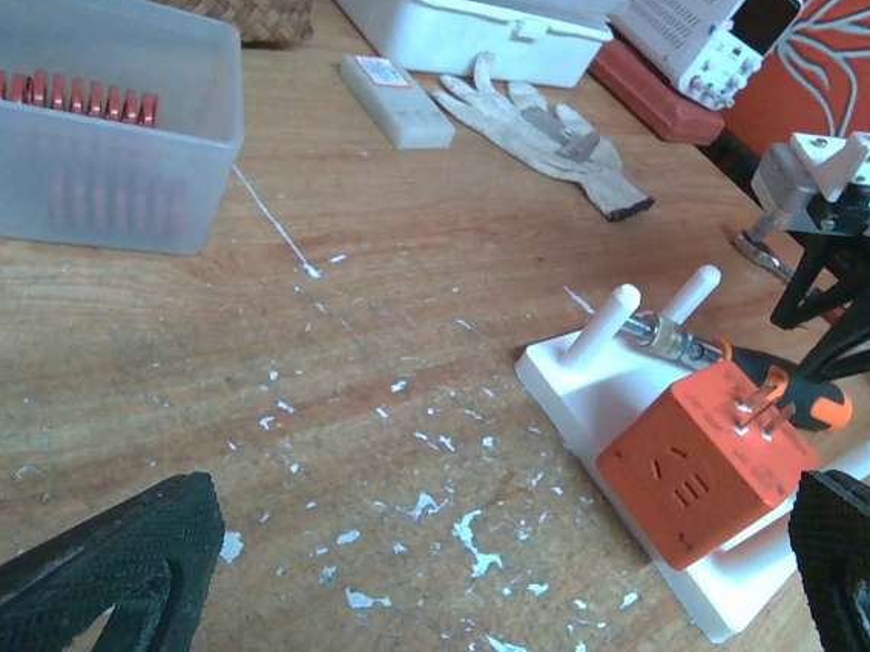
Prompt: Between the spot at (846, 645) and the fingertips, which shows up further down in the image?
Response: the spot at (846, 645)

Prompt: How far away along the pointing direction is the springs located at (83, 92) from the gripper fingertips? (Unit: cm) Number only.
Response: 22.8

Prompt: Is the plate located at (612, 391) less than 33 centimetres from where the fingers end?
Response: yep

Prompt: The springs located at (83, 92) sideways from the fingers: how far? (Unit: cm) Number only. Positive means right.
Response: -20.7

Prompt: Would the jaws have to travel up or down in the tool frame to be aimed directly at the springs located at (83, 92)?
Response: up

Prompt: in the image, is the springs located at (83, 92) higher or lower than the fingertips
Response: higher

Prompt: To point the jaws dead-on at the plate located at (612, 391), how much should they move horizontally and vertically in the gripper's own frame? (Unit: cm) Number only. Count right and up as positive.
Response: 5.8, -11.5

